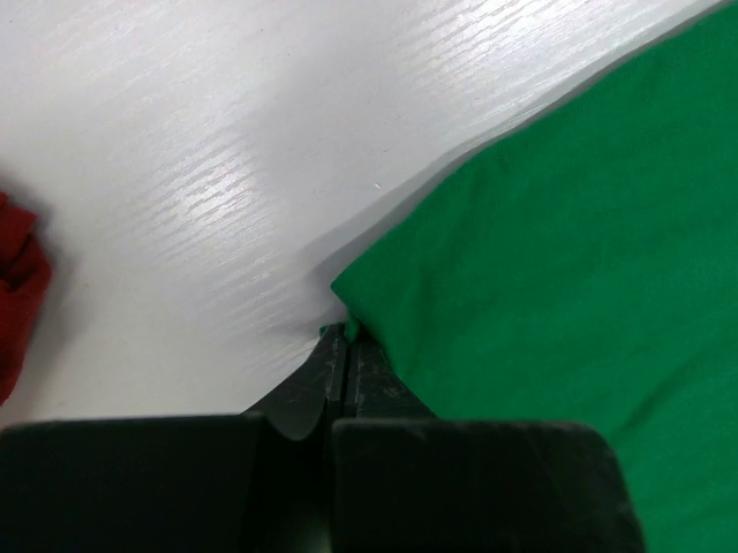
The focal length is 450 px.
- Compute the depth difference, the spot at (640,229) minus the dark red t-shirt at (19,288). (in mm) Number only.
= 26
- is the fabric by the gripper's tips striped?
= no, it's plain with no stripes.
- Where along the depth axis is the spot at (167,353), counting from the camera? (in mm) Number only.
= 151
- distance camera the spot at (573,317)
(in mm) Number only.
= 154
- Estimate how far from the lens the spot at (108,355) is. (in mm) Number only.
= 149
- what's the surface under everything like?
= a shiny white surface
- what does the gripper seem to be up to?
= grasping a green cloth by its corner
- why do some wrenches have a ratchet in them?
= so you can keep turning a bolt without lifting the wrench off and resetting it each time.
